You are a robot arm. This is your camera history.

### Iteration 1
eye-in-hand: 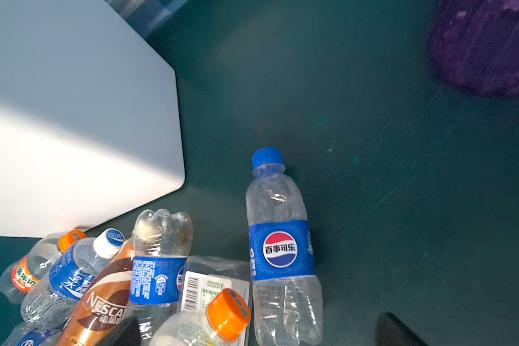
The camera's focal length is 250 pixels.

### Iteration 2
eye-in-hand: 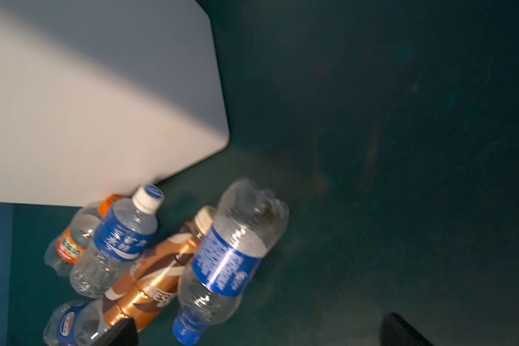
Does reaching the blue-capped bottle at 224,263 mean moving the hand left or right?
left

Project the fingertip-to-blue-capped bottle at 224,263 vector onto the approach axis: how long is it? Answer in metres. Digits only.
0.099

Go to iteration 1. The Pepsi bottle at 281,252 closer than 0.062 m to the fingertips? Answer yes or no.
no

